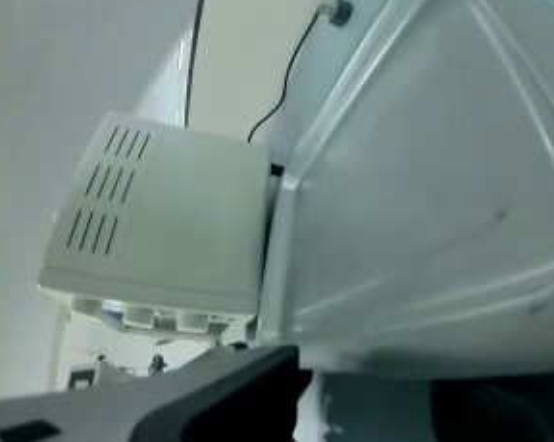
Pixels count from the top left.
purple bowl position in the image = Not visible
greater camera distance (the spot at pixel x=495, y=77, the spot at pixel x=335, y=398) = spot at pixel x=335, y=398
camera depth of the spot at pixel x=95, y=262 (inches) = 12.4
